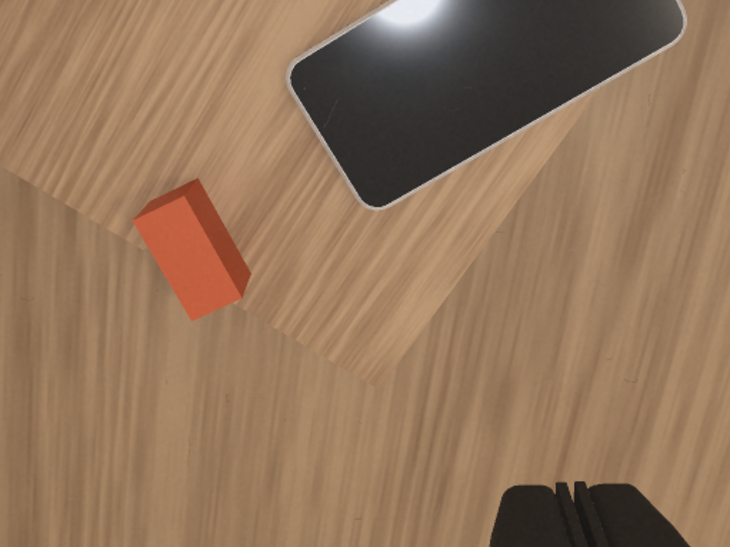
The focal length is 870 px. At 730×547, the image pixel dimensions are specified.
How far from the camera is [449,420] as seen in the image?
0.43 m

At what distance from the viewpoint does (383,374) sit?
0.42 m

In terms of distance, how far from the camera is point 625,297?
1.329 ft

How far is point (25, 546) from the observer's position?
45.4cm

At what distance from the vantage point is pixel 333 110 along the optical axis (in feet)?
1.20

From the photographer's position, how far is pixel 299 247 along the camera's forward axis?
0.40 m

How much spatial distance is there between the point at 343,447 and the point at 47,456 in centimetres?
14.6

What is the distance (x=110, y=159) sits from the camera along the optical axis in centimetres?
38.2

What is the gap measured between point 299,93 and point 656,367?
8.37 inches

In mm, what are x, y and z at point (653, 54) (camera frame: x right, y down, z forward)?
(119, -90, 358)

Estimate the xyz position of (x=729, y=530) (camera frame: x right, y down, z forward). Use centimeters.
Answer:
(18.6, 13.1, 44.9)

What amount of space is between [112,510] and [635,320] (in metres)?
0.28

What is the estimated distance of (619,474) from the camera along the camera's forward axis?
43.8 centimetres

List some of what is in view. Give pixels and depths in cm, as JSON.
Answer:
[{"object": "phone", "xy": [490, 43], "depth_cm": 35.6}, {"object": "block", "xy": [193, 249], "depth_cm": 36.4}]
